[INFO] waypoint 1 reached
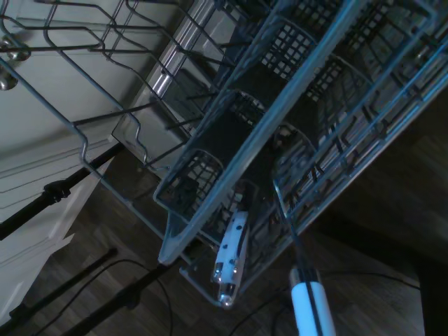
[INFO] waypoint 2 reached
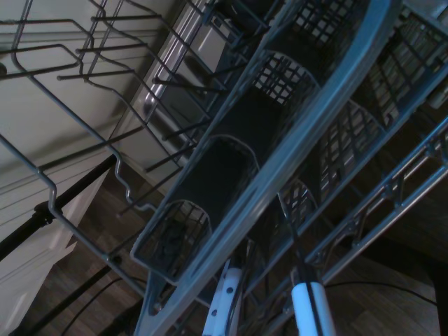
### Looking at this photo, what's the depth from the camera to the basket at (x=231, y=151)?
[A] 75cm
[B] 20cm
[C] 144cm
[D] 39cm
D

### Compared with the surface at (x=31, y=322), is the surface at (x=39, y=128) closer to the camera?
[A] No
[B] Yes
B

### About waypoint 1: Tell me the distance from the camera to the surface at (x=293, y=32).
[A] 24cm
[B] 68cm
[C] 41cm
C

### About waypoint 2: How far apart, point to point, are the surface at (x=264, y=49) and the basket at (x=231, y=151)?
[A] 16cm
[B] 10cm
A

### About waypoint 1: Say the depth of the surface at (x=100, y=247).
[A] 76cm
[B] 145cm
B

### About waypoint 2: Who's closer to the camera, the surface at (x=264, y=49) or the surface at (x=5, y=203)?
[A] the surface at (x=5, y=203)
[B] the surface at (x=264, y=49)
B

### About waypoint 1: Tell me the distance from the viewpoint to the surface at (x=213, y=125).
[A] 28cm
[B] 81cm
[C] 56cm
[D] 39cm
D

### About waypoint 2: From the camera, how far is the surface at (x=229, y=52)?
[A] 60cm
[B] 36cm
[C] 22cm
B

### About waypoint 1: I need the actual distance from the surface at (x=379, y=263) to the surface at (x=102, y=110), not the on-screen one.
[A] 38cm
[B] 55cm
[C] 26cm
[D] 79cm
D

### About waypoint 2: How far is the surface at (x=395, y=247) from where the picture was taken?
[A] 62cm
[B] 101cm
B

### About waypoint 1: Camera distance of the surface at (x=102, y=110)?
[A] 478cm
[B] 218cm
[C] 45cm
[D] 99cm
D

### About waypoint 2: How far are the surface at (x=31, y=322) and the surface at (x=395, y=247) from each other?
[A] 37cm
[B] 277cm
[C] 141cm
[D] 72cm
C

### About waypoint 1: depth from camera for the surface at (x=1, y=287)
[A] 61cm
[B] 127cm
B

